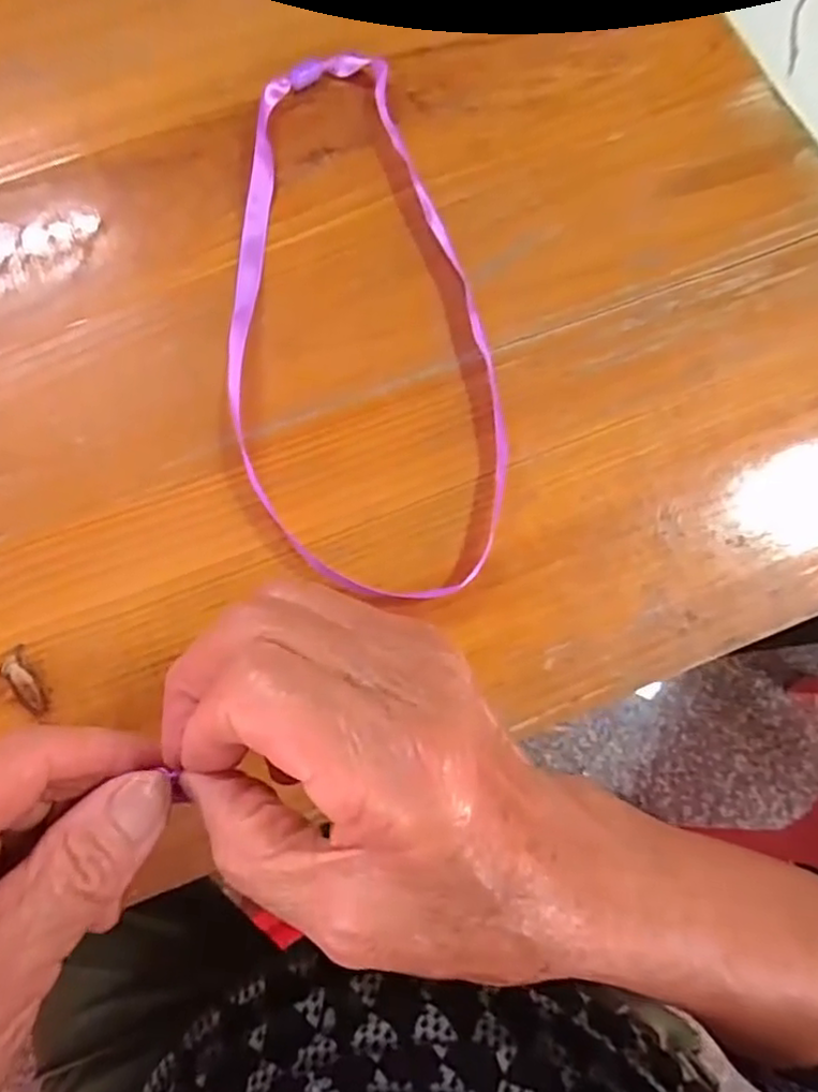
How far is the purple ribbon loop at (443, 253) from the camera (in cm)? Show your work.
Opposite edges: (297, 64), (406, 601)
Real size: about 22.8 cm
Size in pixels = sqrt((406 - 297)^2 + (601 - 64)^2) = 548 px
Focal length: about 690 px
Depth = focal length * real size / size in pixels = 690 * 22.8 / 548 = 28.7 cm
